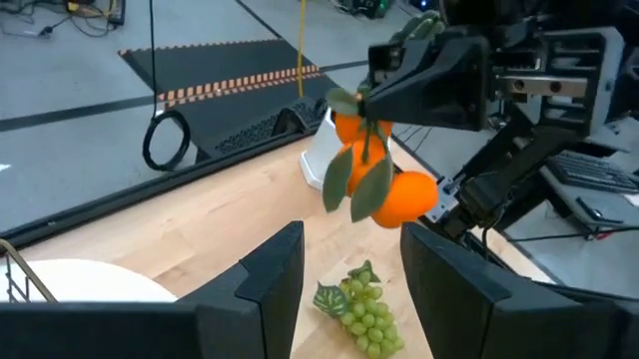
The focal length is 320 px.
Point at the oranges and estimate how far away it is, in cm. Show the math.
Pixel: (393, 194)
Edge pixels: (394, 228), (424, 172)
Apparent span = √((424 - 394)² + (228 - 172)²) = 64 px
Actual span ≈ 4.0 cm
Distance from the camera = focal length · actual span / apparent span = 320 · 4.0 / 64 = 20.0 cm
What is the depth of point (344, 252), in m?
0.564
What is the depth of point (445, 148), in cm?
292.7
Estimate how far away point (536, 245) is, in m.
2.373
